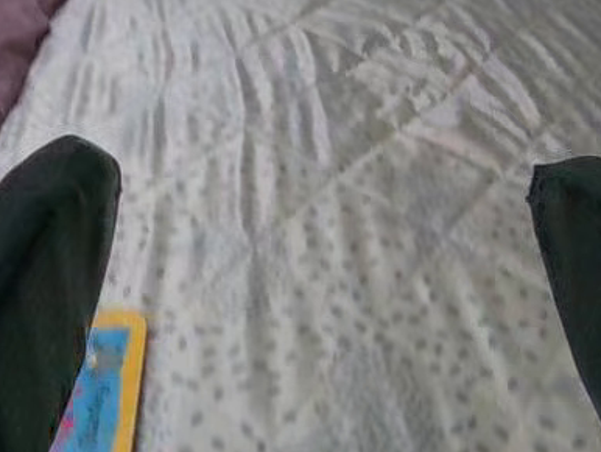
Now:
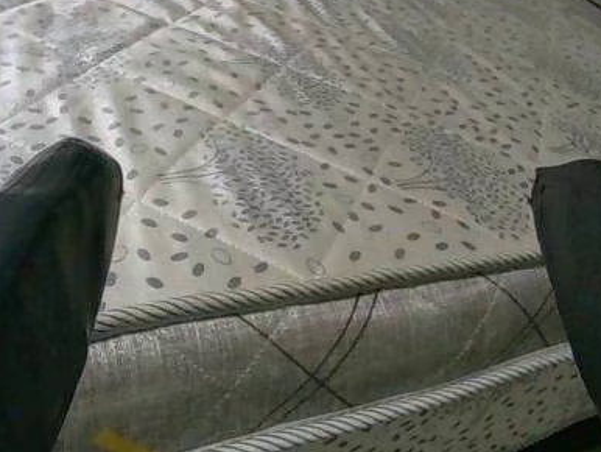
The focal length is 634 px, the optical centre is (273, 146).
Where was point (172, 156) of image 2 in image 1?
[544, 362]
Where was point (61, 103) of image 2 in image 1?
[428, 288]
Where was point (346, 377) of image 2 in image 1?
out of view
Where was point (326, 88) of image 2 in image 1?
out of view
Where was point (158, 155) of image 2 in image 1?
[530, 360]
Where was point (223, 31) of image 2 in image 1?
hidden
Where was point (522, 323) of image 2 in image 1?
out of view
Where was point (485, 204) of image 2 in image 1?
out of view
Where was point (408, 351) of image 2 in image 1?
out of view
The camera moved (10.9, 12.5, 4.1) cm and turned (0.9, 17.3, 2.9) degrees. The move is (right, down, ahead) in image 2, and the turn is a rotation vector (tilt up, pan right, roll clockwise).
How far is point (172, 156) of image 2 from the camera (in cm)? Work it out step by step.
In image 1: (544, 362)
Lens distortion: small
With the camera's turn undone = (544, 362) rotated by (-0.9, -17.3, -2.9) degrees = (348, 347)
Disparity in y = 347 - 156 = 191 px
Pixels from centre = 347 - 146 = 201 px
Depth = (focal length · move down - pixels from centre · move ahead) / disparity = (634 · 12.5 - 201 · 4.1) / 191 = (7925 - 824.1) / 191 = 7100.9 / 191 = 37.2 cm
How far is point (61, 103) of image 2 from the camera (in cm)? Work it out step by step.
In image 1: (428, 288)
Lens distortion: small
With the camera's turn undone = (428, 288) rotated by (-0.9, -17.3, -2.9) degrees = (241, 291)
Disparity in y = 291 - 103 = 188 px
Pixels from centre = 291 - 146 = 145 px
Depth = (focal length · move down - pixels from centre · move ahead) / disparity = (634 · 12.5 - 145 · 4.1) / 188 = (7925 - 594.5) / 188 = 7330.5 / 188 = 39.0 cm
